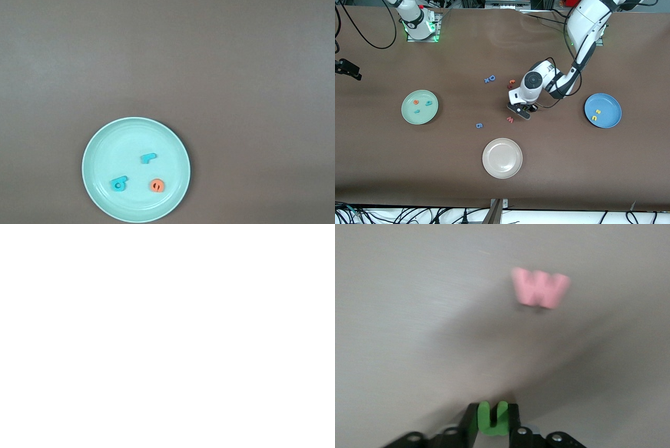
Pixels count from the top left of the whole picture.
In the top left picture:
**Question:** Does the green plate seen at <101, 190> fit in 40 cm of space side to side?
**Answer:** yes

